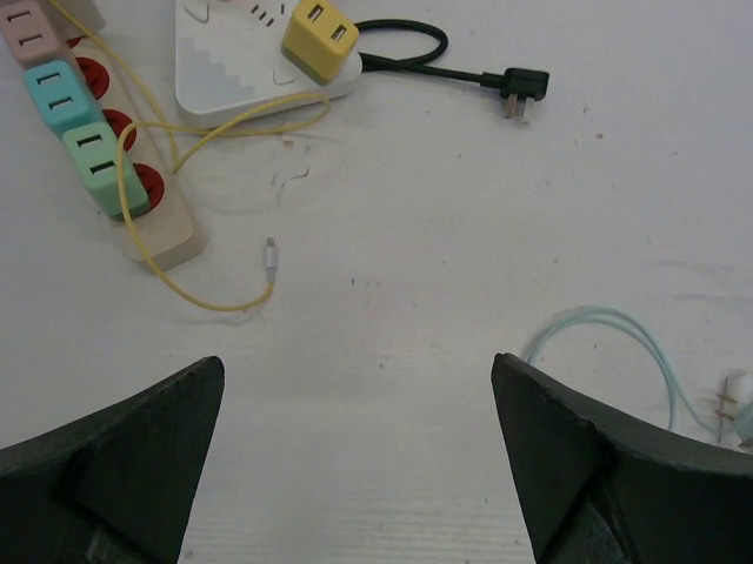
Could you work out the 3D offset from the gripper's fingertips to the teal charger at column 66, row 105? Three numbers please, in m, along the camera axes: x right, y down, z forward. -> (-0.170, -0.126, 0.106)
